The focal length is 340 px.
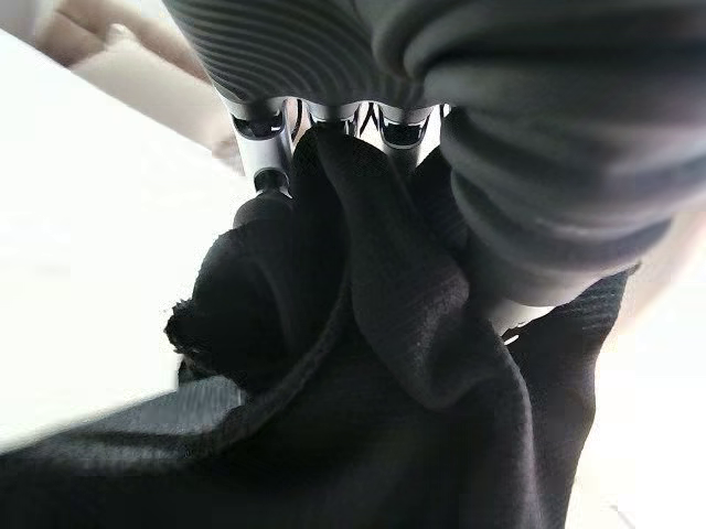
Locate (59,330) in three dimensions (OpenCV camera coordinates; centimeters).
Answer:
(-27.3, 4.4, 30.8)

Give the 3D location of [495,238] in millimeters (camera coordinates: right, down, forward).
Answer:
(24, -8, 62)

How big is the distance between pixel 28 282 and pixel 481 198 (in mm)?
441

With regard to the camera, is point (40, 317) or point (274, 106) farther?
point (40, 317)

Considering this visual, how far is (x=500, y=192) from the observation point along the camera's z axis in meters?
0.057

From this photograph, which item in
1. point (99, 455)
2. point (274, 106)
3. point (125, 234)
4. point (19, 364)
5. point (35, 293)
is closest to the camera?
point (99, 455)

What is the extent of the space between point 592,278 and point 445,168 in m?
0.037

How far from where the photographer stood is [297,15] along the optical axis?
0.061 meters

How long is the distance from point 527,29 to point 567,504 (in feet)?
0.312

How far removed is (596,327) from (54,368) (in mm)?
364

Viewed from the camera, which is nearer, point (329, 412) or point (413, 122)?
point (329, 412)

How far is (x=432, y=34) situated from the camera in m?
0.051

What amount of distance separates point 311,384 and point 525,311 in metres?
0.048

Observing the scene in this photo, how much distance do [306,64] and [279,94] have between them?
0.015 m

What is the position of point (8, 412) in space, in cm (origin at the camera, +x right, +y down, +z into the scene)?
(-23.9, 8.9, 22.8)

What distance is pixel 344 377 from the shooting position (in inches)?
2.77

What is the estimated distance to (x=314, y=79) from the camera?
7.8 centimetres

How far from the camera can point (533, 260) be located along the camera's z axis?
2.37 inches

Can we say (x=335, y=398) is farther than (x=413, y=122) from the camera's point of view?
No

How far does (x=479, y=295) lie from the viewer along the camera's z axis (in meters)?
0.073

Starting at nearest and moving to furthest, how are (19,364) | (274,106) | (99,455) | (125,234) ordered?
(99,455) < (274,106) < (19,364) < (125,234)

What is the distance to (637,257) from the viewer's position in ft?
0.188

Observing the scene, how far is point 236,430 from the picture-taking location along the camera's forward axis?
0.224 ft
